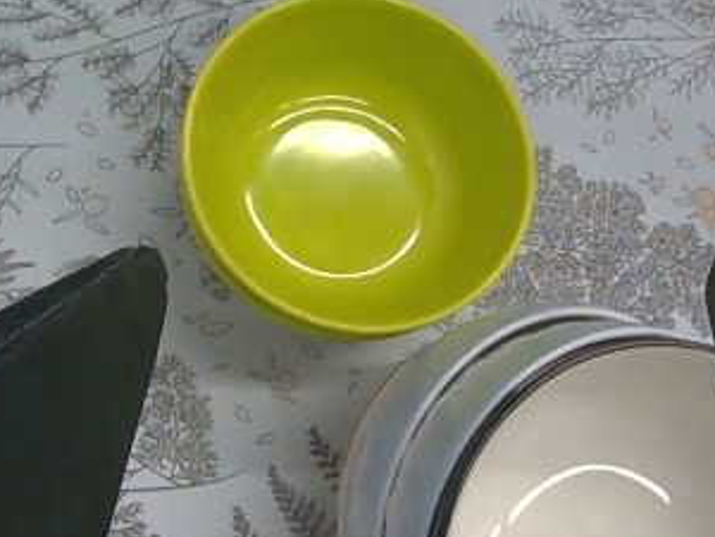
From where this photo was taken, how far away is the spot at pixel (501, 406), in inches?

Maybe 8.7 inches.

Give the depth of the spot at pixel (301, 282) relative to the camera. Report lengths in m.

Maybe 0.320 meters.

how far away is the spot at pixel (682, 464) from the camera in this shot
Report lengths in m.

Estimated at 0.241 meters.

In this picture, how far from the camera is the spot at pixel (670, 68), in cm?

Its depth is about 41.6 centimeters.

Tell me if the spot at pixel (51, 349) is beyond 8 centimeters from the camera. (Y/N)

Y

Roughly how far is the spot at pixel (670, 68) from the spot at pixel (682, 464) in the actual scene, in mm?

The distance is about 235 millimeters.

